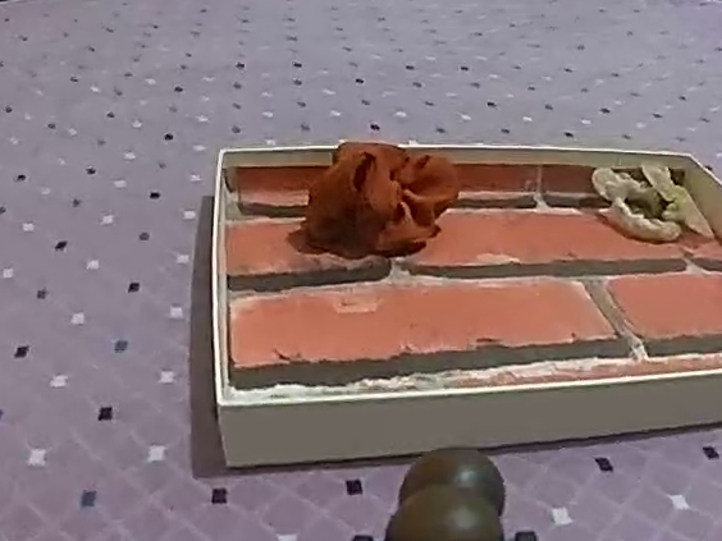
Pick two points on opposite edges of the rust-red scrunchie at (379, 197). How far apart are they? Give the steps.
Real size ~ 7.6 cm
Opposite edges: (311, 189), (439, 215)
Size in pixels = sqrt((439 - 311)**2 + (215 - 189)**2) = 131 px
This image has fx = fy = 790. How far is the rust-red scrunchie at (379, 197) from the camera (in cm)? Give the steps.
Depth = focal length * real size / size in pixels = 790 * 7.6 / 131 = 45.8 cm
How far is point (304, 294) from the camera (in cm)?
40.6
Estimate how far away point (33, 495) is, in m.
0.280
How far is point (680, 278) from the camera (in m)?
0.463
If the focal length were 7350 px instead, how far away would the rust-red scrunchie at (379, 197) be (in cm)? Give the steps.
Depth = focal length * real size / size in pixels = 7350 * 7.6 / 131 = 426.4 cm
